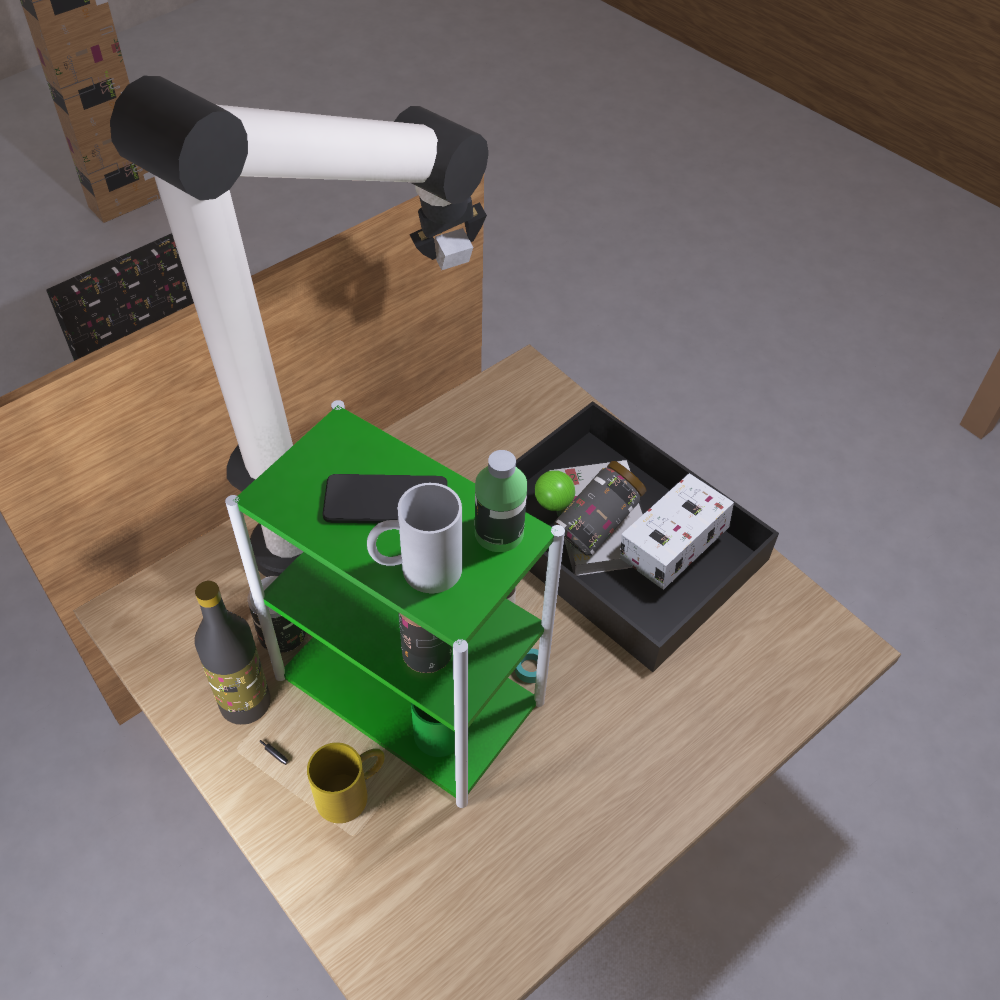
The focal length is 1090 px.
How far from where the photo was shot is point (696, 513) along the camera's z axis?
1.73m

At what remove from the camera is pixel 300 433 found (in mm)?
2072

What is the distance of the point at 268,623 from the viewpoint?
152.4 cm

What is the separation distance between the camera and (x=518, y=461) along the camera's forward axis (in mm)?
1829

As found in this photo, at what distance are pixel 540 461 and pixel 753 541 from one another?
383mm

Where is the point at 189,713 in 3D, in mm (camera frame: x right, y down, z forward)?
(-458, 315, 1614)

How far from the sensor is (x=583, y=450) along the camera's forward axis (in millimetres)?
1942

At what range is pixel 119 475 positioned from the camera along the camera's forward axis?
5.984 ft

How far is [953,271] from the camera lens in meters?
3.24

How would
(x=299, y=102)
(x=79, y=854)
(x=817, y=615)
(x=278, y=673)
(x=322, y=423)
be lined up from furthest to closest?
(x=299, y=102) → (x=79, y=854) → (x=817, y=615) → (x=278, y=673) → (x=322, y=423)

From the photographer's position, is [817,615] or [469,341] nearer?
[817,615]

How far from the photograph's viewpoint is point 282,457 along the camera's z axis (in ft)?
4.45

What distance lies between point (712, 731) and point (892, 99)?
2662mm

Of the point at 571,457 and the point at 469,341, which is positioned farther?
the point at 469,341

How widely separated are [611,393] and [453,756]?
60.23 inches

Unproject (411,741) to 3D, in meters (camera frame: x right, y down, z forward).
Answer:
(-0.128, 0.349, 1.581)

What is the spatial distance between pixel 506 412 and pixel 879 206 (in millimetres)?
2001
